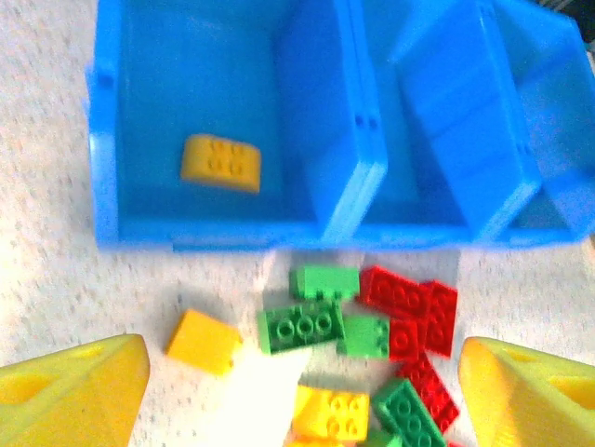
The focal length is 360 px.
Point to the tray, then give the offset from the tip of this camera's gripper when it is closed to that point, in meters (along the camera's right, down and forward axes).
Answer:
[232,231], offset (-0.042, -0.029, 0.138)

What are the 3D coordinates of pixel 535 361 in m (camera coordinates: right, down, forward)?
(0.049, 0.029, 0.074)

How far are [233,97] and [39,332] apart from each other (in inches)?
9.00

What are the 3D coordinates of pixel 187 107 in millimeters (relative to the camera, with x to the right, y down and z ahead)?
(-91, -96, 299)

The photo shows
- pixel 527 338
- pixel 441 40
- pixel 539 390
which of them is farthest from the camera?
pixel 527 338

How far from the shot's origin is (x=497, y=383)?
0.249 ft

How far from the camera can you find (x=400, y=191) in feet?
1.213

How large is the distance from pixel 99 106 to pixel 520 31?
16.82 inches

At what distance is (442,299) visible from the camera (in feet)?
1.096

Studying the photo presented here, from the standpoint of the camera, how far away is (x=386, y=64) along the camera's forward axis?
410 mm

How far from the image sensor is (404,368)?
0.994 feet

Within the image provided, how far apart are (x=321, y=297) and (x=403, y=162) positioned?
0.182 m

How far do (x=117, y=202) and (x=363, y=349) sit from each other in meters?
0.207

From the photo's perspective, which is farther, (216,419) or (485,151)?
(485,151)

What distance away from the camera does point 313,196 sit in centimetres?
26.4

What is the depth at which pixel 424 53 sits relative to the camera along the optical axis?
0.378 meters

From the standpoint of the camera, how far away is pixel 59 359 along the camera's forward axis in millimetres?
76

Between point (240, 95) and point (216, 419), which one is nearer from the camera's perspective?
point (216, 419)
